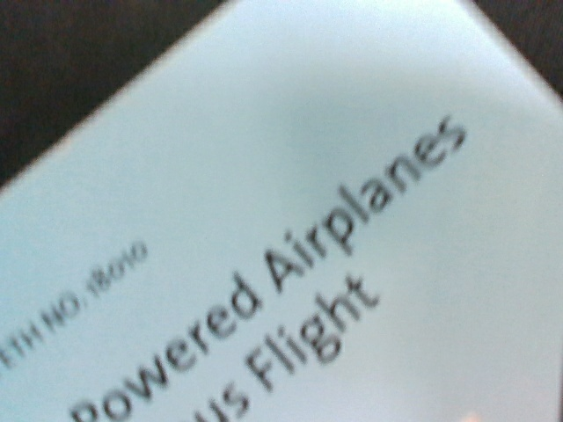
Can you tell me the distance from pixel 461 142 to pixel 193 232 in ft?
0.127

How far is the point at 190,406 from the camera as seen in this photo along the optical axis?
0.074 meters

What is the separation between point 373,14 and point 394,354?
4.7 cm

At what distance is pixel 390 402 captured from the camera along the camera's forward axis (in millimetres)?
73

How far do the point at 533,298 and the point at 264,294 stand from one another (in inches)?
1.43

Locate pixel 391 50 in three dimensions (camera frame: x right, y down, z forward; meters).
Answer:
(0.015, -0.022, 0.074)

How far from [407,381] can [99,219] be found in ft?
0.157

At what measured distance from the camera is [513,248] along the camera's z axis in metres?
0.073

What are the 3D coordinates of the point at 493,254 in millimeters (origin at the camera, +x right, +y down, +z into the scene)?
(29, 6, 73)

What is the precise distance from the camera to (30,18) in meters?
0.087

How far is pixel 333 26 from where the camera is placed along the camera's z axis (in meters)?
0.074

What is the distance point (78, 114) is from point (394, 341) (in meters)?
0.060

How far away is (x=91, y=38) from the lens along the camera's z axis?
87mm

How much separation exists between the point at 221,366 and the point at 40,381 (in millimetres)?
25

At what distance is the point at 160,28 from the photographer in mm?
87

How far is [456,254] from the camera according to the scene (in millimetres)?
73

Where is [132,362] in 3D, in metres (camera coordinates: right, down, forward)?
(-0.021, 0.021, 0.074)

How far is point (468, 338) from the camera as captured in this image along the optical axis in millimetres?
73
